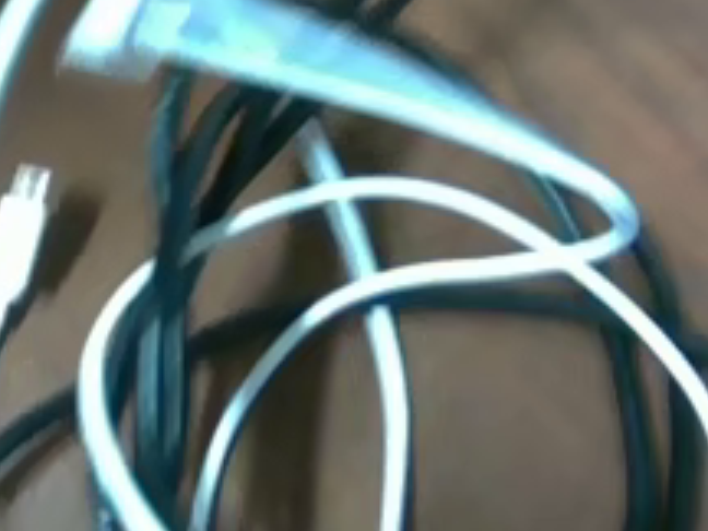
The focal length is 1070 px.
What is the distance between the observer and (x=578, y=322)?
8.45 inches

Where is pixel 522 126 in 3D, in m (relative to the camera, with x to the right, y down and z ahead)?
(0.032, -0.028, 0.232)

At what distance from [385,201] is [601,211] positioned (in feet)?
0.134

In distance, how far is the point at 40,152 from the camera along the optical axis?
0.711ft

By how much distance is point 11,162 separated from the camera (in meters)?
0.215

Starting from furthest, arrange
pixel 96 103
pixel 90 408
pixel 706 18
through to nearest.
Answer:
pixel 706 18, pixel 96 103, pixel 90 408

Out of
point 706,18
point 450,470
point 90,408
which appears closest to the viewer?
point 90,408

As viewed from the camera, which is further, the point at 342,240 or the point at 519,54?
the point at 519,54

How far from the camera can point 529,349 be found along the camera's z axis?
21.1 cm

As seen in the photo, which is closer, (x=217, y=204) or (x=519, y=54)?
(x=217, y=204)

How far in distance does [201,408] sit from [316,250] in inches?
1.56

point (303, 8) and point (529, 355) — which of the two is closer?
point (529, 355)

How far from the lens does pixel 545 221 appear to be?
0.734 ft

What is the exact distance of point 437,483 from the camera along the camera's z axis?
0.646 feet

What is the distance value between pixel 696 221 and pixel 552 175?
2.8cm

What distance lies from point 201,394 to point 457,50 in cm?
9.4

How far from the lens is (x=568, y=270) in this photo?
0.705ft

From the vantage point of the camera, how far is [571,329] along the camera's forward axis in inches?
8.43

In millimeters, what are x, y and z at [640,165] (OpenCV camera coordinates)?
(54, -19, 232)

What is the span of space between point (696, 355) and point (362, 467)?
0.212 feet

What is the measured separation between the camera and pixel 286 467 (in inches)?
7.65

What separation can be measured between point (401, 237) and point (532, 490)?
54 millimetres

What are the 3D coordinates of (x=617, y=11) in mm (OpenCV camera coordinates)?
(53, -53, 249)
